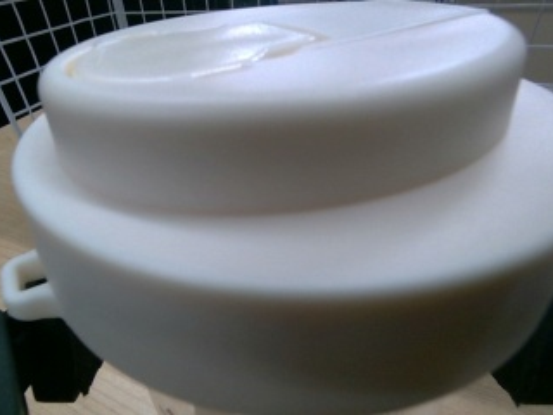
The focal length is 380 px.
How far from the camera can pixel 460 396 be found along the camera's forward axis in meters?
0.19

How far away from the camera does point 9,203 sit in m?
0.35

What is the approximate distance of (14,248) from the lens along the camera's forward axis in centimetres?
29.3

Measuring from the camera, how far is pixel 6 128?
496mm

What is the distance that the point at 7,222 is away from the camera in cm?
32.2

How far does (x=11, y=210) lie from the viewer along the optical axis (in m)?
0.34

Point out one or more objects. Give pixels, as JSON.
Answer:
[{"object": "lid", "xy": [291, 173]}]

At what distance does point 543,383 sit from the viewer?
85mm
